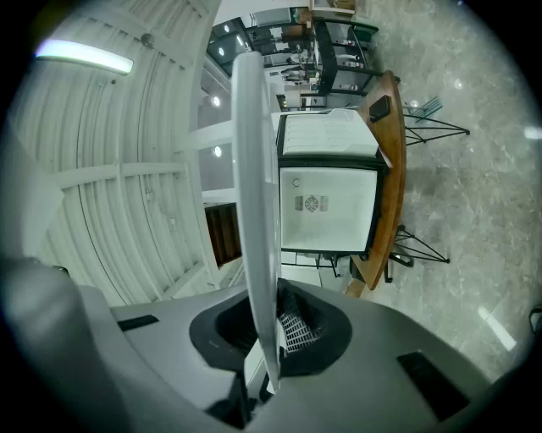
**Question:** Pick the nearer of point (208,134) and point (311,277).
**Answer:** point (208,134)

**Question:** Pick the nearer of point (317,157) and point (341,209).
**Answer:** point (317,157)

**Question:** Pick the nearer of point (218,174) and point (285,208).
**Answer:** point (285,208)

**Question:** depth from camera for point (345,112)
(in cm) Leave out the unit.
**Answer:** 46.6

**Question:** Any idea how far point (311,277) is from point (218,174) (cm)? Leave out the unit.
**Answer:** 365.5

